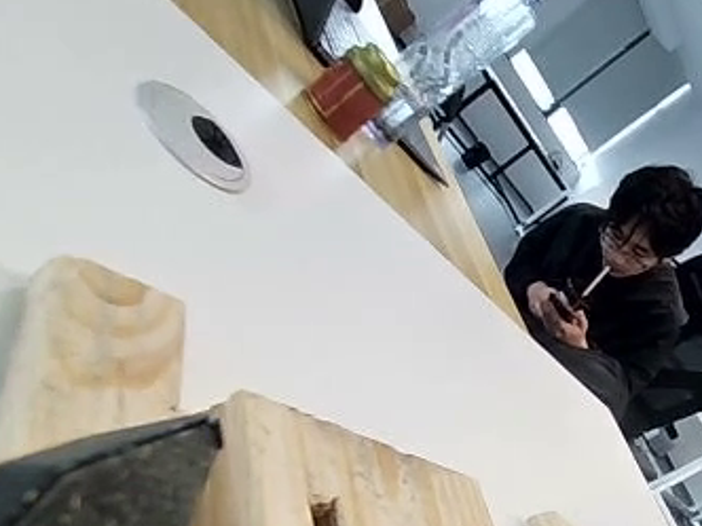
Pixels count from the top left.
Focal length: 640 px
(1) Say which is more distant from the camera: the point at (335, 440) or the point at (83, 415).
Solution: point at (335, 440)
(2) Let me know whether the point at (127, 453) is farther from the camera than 5 cm.
Solution: yes
(3) Compute the depth of the point at (185, 499) in camera coordinates. Answer in cm.
Solution: 9
(4) how far is the point at (106, 406) from the point at (58, 273) in real life
Answer in cm.
Solution: 4
(5) How far away from the viewer does the point at (233, 34) sit in cm?
Solution: 57
(6) From the point at (83, 415), how far is the point at (335, 440) in cm?
Solution: 8
